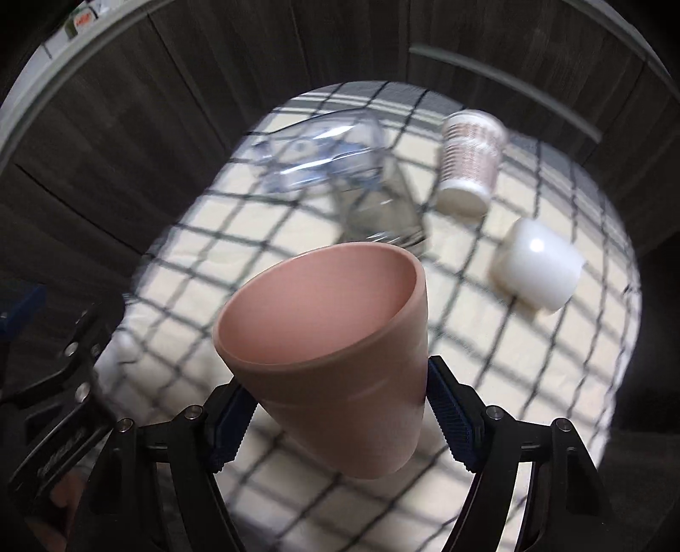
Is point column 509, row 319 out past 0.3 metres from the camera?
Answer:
No.
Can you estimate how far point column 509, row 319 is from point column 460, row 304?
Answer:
About 5.2 centimetres.
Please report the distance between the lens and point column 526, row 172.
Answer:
Estimated at 24.3 centimetres.
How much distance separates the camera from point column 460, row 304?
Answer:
21.3 centimetres, roughly.
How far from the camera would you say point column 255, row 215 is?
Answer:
Roughly 25.6 centimetres.
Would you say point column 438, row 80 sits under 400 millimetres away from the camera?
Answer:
No.
